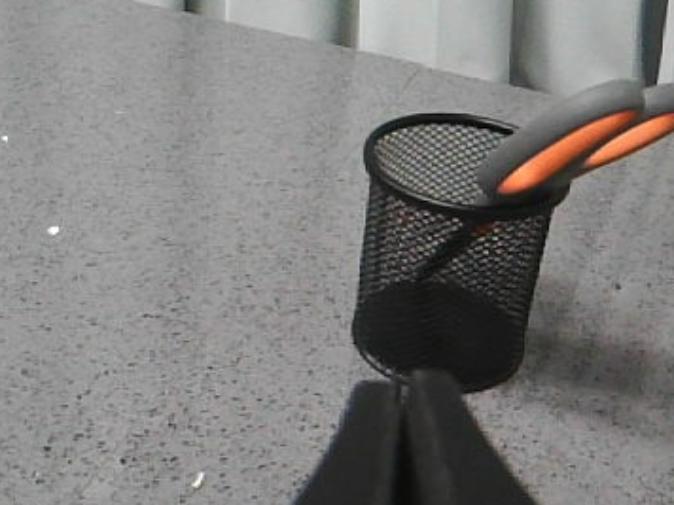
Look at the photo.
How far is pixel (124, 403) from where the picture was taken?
It's about 15.2 inches away.
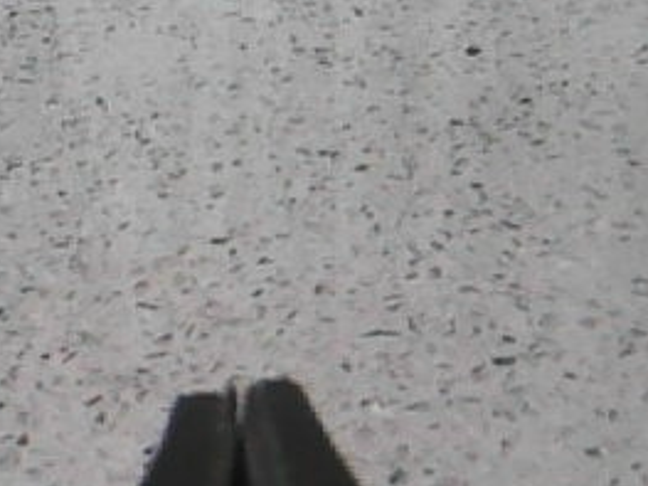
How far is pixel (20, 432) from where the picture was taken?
It's about 6.6 inches away.
